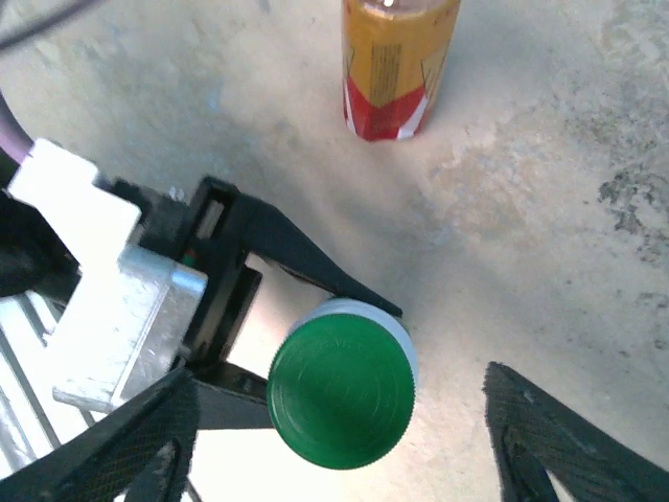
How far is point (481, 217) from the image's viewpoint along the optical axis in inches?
12.55

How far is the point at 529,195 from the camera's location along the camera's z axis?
320mm

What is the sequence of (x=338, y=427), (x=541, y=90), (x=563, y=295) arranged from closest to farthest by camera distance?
(x=338, y=427) → (x=563, y=295) → (x=541, y=90)

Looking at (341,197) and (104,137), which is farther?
(104,137)

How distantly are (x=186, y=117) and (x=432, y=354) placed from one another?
27.9 cm

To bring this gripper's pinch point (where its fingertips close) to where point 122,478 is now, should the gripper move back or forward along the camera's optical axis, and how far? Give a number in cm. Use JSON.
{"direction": "back", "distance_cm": 3.3}

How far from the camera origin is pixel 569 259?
308 mm

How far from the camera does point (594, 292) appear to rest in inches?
11.92

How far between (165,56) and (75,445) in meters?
0.38

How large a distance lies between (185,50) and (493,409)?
386mm

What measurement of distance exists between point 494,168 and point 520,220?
0.149ft

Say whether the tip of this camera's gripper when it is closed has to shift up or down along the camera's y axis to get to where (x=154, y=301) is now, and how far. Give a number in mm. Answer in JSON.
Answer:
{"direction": "up", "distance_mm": 20}

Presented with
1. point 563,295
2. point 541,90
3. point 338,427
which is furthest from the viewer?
point 541,90

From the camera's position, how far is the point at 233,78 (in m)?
0.35

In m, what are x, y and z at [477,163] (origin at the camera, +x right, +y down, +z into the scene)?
(0.114, -0.068, 0.327)

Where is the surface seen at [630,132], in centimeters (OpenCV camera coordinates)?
(23.7, -9.3, 32.5)

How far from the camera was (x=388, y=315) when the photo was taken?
155mm

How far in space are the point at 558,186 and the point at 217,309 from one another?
279 millimetres

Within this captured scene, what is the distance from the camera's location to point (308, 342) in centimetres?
10.9

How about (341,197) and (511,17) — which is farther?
(511,17)

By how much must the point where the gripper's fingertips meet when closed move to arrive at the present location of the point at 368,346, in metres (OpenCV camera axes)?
(0.007, -0.007, 0.013)

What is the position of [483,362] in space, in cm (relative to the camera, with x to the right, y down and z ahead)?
(10.9, 8.3, 29.8)

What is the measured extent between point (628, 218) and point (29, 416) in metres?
0.48

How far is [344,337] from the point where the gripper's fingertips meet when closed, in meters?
0.02

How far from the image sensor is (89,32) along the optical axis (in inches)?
14.70

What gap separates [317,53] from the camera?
1.163 feet

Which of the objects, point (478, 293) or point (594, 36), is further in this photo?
point (594, 36)
